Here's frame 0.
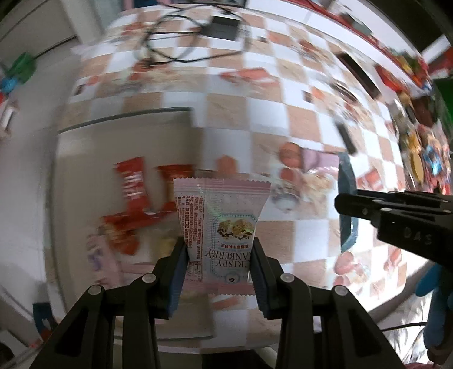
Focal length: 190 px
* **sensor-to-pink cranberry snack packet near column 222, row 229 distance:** 3.8 inches
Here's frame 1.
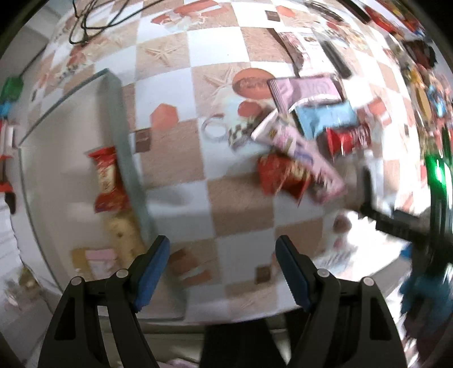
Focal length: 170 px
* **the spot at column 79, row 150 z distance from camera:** 6.4 inches
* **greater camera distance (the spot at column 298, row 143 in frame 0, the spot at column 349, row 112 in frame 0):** the spot at column 349, row 112 in frame 0
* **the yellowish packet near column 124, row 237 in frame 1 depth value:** 7.0 inches
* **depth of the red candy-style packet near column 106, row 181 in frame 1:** 6.6 inches
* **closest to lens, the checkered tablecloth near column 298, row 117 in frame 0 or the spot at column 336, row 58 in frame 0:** the checkered tablecloth near column 298, row 117 in frame 0
